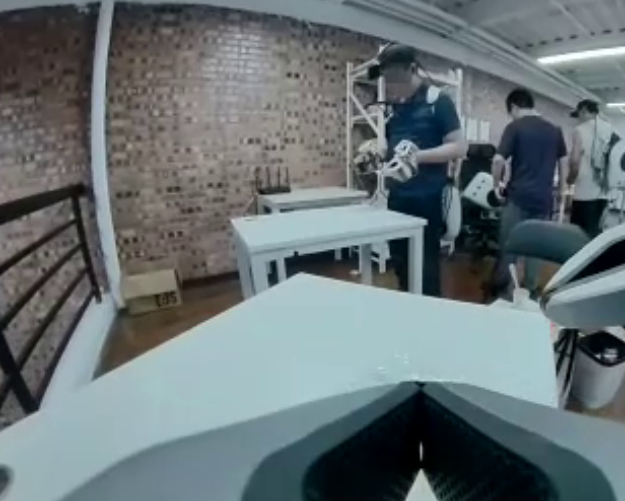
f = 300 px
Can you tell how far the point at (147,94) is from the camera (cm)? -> 228.0 centimetres.
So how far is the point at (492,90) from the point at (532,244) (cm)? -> 379.2 centimetres.
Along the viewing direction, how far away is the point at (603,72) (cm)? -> 296.5 centimetres.
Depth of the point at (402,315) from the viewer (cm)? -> 57.3 centimetres.
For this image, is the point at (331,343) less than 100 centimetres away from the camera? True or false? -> True.
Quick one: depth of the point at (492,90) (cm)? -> 365.9 centimetres.
